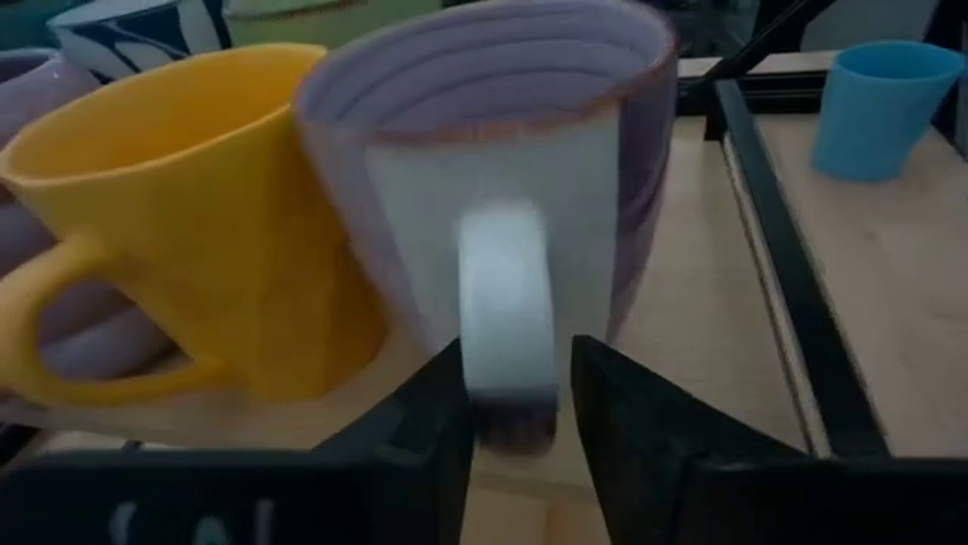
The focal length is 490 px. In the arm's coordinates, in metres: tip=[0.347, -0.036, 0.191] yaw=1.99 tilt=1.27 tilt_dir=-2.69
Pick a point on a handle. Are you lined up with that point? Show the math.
Handle: at (507, 309)
Going straight down, the gripper lands at: (532, 363)
Gap right in the picture ≈ -0.003 m
Gap up in the picture ≈ -0.015 m (as if seen from straight overhead; perspective puts the point's pixel above the landing spot)
Picture right, in the arm's axes = (cos(yaw), sin(yaw)) = (cos(1.99), sin(1.99)) = (-0.407, 0.913)
Picture up, in the arm's axes = (-sin(yaw), cos(yaw)) = (-0.913, -0.407)
Move = gap right * picture right + gap up * picture up = -0.003 * (-0.407, 0.913) + (-0.015) * (-0.913, -0.407) = (0.015, 0.003) m
New position = tip + move = (0.347, -0.036) + (0.015, 0.003) = (0.362, -0.033) m
Distance to move = sqrt(0.015^2 + 0.003^2) = 0.015 m
Lined up (within 0.02 m)? 0.015 < 0.02, so yes
